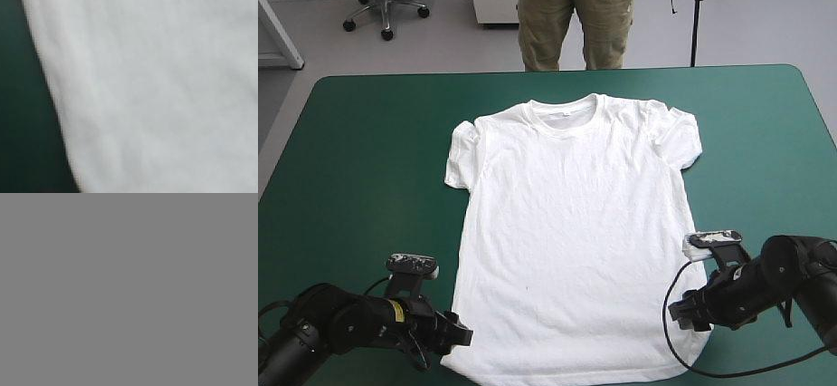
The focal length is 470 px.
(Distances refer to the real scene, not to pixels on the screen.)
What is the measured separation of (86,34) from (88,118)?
3.1 centimetres

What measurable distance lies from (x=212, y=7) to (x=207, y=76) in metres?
0.027

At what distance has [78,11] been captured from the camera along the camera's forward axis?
0.573 feet

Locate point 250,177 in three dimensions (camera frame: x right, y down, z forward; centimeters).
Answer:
(5.1, 3.4, 19.5)

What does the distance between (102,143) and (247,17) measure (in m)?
0.077

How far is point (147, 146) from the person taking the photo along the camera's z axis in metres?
0.185

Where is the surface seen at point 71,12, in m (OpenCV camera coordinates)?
(-0.021, -0.030, 0.174)

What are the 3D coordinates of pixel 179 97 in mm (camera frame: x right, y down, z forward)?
(20, 0, 186)

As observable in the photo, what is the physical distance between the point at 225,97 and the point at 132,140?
0.042 m

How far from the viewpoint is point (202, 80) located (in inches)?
7.37

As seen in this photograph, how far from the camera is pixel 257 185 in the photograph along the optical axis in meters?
0.196

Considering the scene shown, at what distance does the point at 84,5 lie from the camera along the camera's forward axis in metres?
0.175

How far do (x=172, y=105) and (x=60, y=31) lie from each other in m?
0.051

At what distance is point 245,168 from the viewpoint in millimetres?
194

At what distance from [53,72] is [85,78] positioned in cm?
1.2

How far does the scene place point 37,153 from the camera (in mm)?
176

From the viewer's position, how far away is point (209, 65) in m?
0.187

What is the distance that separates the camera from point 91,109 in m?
0.179
